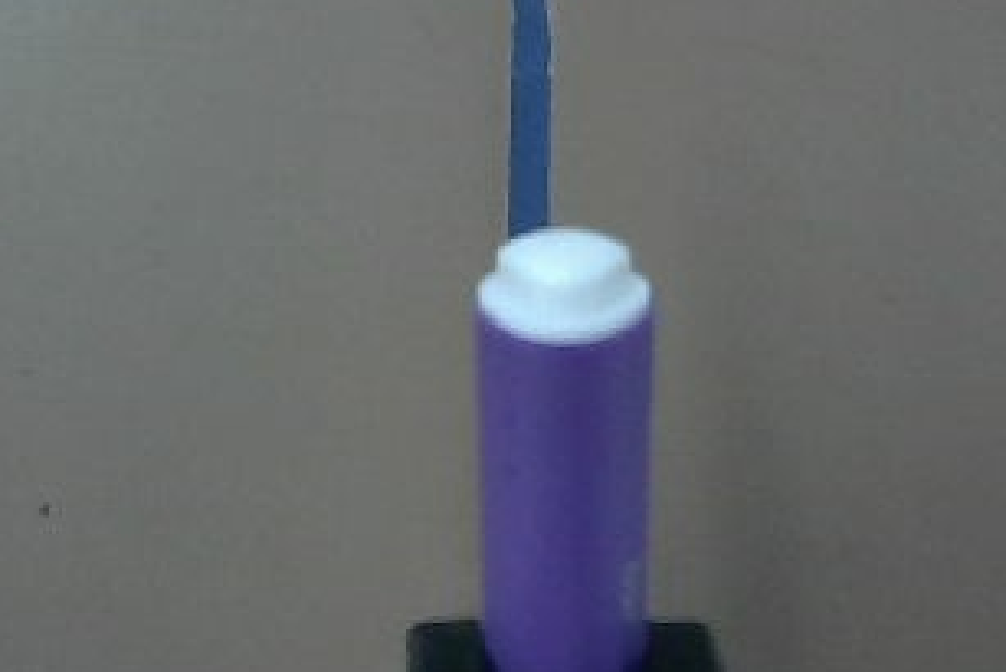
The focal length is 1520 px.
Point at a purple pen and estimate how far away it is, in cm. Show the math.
Location: (568, 299)
Endpoints: (486, 591), (643, 591)
Size in the image = 643 - 486 = 157 px
Actual size ≈ 1.4 cm
Distance from the camera = focal length * actual size / size in the image = 1520 * 1.4 / 157 = 13.6 cm
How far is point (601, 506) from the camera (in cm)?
13.4
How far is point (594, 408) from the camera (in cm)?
13.1
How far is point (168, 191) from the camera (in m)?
0.352
